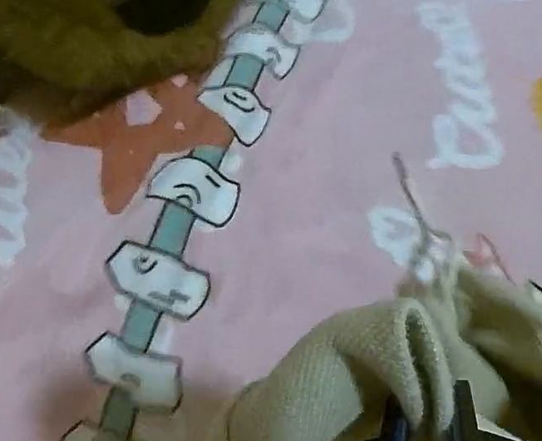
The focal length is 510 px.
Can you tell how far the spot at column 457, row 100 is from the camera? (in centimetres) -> 38.8cm
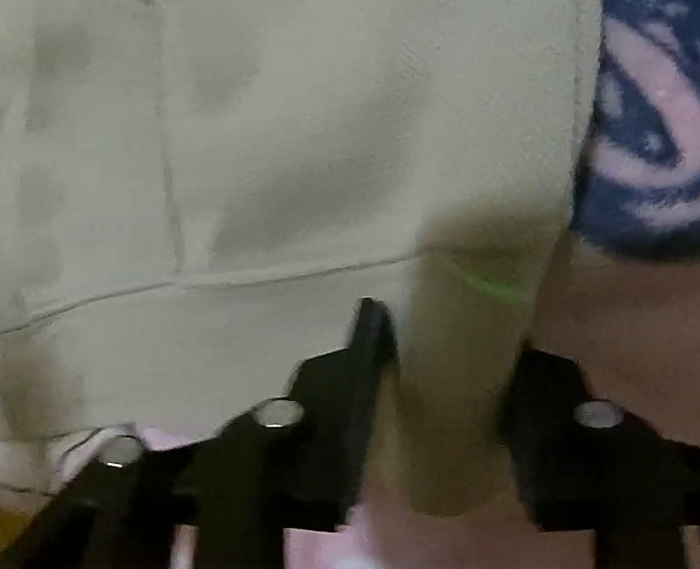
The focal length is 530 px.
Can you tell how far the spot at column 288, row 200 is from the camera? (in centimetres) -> 13.5cm
